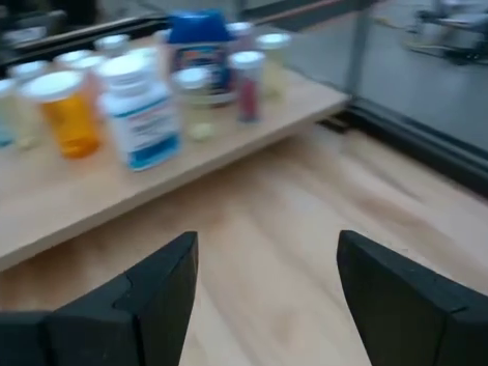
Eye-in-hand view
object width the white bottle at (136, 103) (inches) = 2.1
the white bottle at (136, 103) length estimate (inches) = 3.4
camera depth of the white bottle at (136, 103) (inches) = 9.9
